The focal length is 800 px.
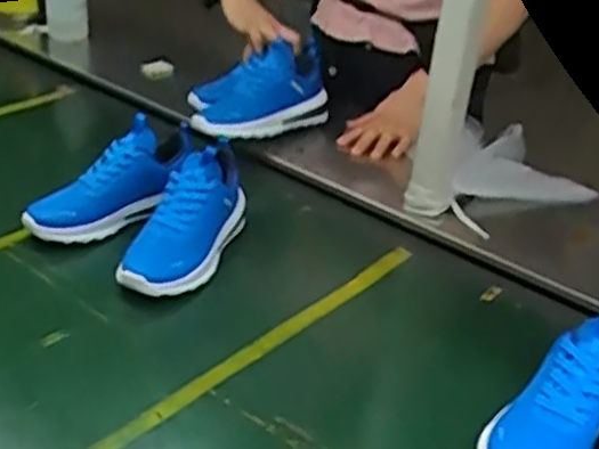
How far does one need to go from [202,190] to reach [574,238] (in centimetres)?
49.6

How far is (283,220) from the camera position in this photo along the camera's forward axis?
3.502 feet

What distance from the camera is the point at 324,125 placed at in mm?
1208

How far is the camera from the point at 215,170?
0.944 m

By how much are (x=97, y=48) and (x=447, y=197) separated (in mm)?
870

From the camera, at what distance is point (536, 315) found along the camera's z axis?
119.9 cm

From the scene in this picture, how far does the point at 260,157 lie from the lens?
1.053 m

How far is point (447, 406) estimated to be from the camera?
123.0 cm

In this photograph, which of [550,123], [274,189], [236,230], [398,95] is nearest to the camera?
[236,230]

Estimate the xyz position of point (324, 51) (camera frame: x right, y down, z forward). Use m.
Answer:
(0.039, -0.266, 1.242)

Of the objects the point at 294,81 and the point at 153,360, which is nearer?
the point at 153,360

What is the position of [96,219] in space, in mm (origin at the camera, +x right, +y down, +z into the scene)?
(-238, -6, 937)

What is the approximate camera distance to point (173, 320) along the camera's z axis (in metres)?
0.870

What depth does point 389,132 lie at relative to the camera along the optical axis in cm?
119.0

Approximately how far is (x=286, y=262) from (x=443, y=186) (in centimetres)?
22.2

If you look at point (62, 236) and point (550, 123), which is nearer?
point (62, 236)

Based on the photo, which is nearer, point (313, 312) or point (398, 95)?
point (313, 312)

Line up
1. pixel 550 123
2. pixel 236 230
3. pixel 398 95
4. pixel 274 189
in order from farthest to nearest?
pixel 550 123 → pixel 398 95 → pixel 274 189 → pixel 236 230

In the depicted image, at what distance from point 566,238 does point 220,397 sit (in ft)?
1.755

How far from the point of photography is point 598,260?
104.2cm

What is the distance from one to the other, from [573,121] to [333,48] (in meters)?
0.483

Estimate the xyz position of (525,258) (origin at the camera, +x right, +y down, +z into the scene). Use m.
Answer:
(0.295, 0.044, 1.062)

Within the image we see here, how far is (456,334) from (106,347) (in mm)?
557
